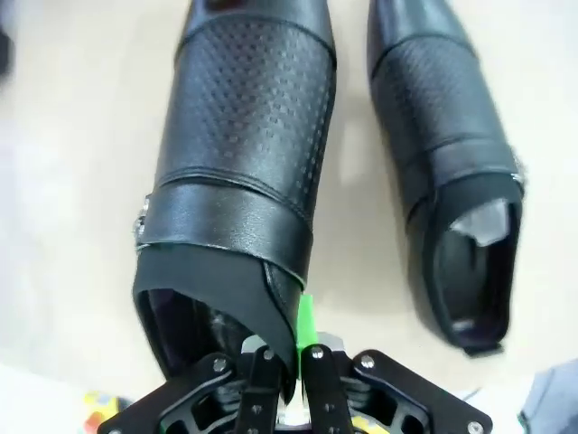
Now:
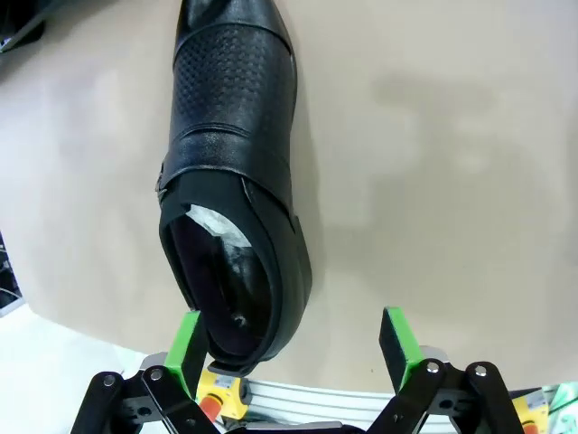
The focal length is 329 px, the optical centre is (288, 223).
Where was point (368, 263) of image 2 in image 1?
[133, 304]
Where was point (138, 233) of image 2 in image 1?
[6, 279]
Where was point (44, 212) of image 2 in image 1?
out of view
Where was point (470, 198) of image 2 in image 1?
hidden
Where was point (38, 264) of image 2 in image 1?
out of view
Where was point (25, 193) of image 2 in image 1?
out of view
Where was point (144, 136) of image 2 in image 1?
[0, 209]
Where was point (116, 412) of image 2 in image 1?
on the gripper
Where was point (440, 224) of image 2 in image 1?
hidden
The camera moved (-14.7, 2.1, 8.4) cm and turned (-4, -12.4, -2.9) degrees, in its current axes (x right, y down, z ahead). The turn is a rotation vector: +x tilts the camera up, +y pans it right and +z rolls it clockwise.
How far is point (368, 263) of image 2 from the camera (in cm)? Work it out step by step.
Same point in image 1: (133, 304)
Lens distortion: too large to triangulate
Depth ≈ 23.6 cm
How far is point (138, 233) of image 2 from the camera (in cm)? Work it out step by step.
Same point in image 1: (6, 279)
Lens distortion: too large to triangulate
Depth ≈ 29.8 cm
